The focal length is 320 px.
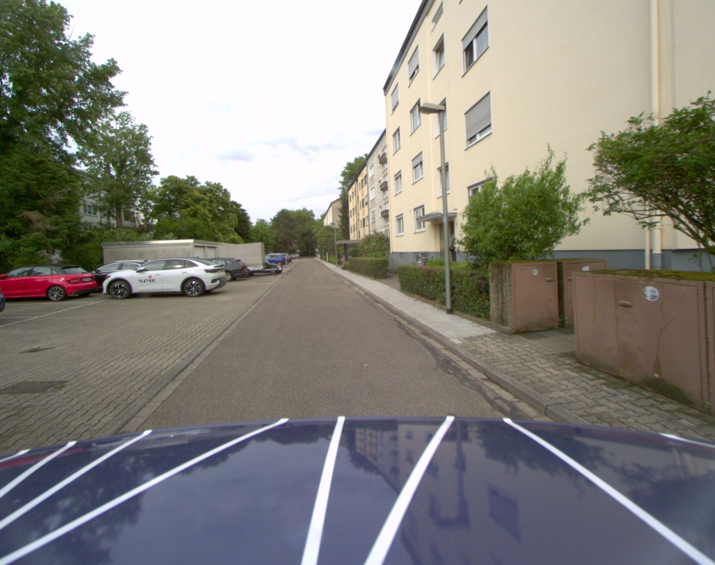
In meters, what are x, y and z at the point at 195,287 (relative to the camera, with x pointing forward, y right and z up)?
(12.47, -6.40, -0.19)

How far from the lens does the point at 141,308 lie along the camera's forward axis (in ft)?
36.0

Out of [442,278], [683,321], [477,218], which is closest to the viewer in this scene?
[683,321]

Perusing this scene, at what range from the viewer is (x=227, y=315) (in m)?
9.08

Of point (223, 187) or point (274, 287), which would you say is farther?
point (223, 187)

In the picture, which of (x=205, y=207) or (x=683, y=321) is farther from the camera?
(x=205, y=207)

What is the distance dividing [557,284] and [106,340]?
29.4 feet

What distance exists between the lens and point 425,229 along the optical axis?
54.0 ft

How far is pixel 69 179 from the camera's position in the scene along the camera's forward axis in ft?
55.3

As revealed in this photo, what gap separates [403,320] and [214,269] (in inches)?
340

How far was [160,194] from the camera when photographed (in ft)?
144

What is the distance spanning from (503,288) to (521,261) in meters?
0.92

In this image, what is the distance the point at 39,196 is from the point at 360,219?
37.0 meters

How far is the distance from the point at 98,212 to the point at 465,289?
54.6 meters

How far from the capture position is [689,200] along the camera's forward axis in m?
3.36

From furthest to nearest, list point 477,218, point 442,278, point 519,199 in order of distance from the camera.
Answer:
point 442,278
point 477,218
point 519,199

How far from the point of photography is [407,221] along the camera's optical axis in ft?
63.9

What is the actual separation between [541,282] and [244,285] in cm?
1569

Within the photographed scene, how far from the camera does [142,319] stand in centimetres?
890

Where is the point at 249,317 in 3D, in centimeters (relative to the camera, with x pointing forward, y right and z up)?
(851, -288, -92)

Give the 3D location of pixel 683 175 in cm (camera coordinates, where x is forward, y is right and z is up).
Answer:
(277, 272, 90)

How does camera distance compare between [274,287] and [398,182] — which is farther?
[398,182]

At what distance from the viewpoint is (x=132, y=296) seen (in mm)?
12080
